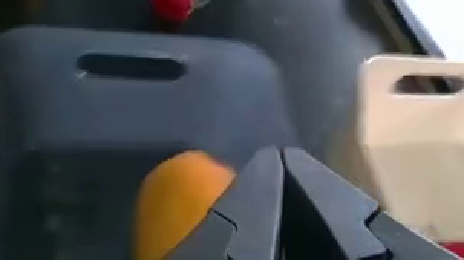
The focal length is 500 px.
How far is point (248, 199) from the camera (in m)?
0.078
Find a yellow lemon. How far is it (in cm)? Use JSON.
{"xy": [189, 181], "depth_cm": 22.6}
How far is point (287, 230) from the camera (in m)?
0.087
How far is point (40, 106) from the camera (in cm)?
26.0
